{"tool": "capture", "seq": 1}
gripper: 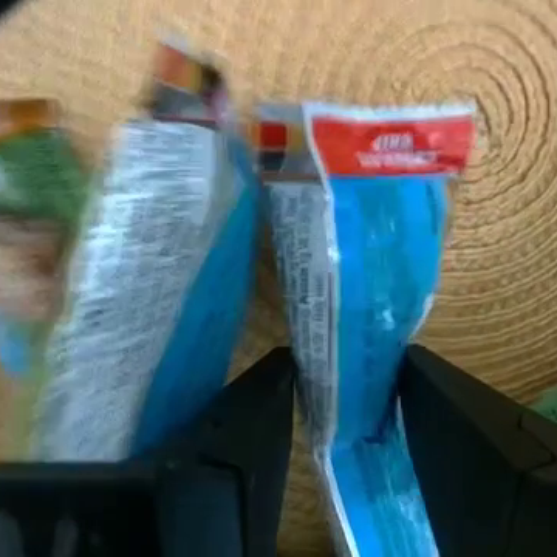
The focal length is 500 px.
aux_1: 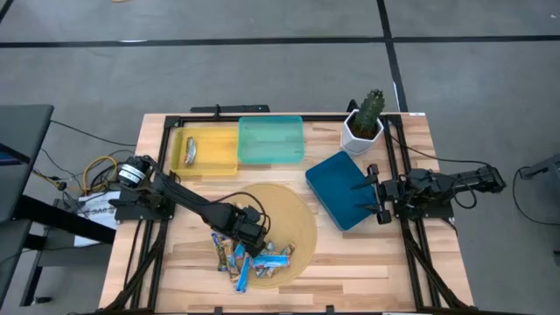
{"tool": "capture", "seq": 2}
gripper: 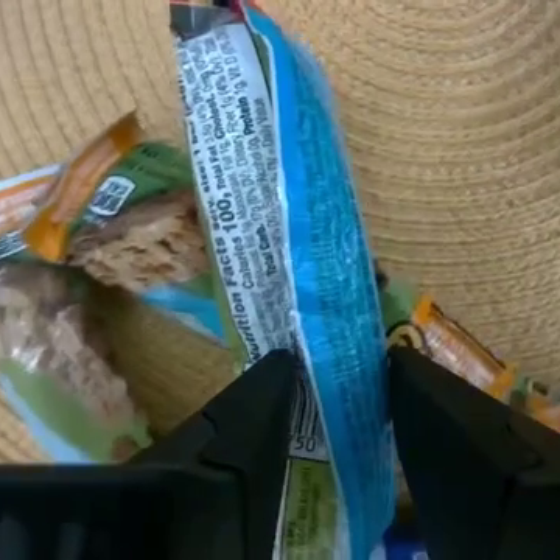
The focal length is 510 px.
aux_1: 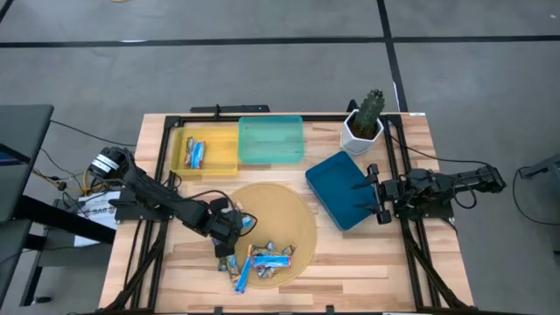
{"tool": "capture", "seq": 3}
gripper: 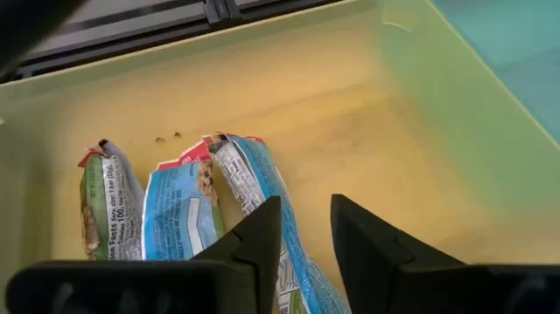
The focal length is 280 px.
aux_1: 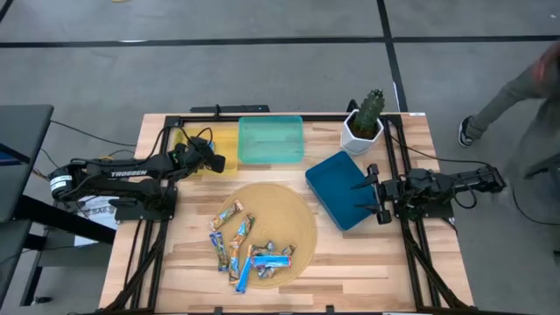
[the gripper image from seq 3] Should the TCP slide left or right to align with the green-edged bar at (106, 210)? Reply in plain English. The lateral correction needed for the green-edged bar at (106, 210) is to the left.
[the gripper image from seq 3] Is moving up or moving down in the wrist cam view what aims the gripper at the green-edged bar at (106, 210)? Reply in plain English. In the wrist camera image, pointing straight at the green-edged bar at (106, 210) requires the gripper to move down.
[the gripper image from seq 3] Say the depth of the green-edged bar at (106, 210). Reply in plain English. The depth at the green-edged bar at (106, 210) is 5.8 in.
